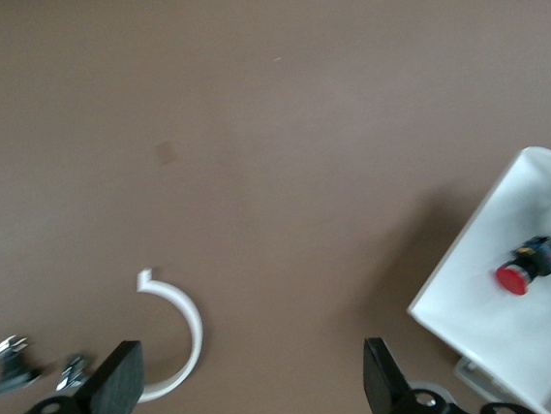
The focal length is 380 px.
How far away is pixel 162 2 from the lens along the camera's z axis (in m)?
0.53

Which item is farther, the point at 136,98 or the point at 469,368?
the point at 469,368

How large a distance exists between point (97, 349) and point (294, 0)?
0.58m

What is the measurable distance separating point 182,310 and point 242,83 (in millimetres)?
340

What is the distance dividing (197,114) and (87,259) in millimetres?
254

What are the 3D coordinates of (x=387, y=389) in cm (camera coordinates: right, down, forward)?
(3.5, 5.6, 11.5)

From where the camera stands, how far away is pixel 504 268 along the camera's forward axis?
471mm

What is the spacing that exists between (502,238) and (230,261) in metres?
0.36

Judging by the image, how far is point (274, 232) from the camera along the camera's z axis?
55.8cm

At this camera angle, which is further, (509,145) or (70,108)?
(509,145)

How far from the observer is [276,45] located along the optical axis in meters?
0.55

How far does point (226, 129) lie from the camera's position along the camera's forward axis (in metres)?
0.55

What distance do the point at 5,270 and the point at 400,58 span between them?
2.129ft

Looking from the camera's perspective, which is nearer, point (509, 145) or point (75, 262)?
point (75, 262)

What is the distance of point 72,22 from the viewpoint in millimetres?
513

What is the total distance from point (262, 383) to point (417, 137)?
1.464 feet

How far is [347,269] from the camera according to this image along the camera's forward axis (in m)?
0.57

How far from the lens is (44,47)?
50.8 centimetres

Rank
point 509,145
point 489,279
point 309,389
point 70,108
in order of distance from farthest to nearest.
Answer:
point 509,145 → point 309,389 → point 70,108 → point 489,279

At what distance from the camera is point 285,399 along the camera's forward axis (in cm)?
56.3

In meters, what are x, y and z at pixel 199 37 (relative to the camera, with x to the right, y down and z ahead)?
(-0.109, -0.244, 0.538)

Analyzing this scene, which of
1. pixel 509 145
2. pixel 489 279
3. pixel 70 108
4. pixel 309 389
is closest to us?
pixel 489 279

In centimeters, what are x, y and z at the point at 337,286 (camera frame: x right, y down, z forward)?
(9.5, 12.1, 57.3)
